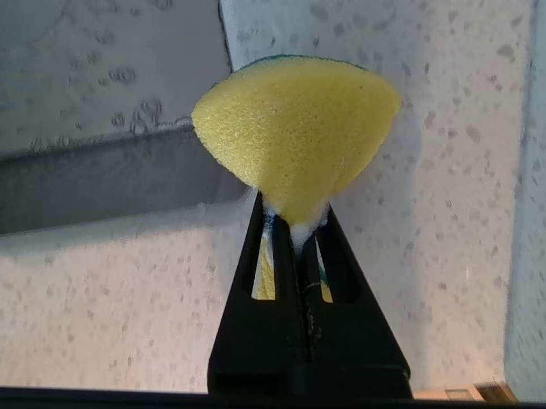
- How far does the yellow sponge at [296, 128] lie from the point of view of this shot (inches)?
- 3.9 inches
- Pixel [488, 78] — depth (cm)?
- 13.0 centimeters
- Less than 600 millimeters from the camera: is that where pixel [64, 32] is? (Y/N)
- Y
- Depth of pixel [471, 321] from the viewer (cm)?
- 16.6 centimeters
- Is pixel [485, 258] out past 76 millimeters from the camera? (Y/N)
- Y
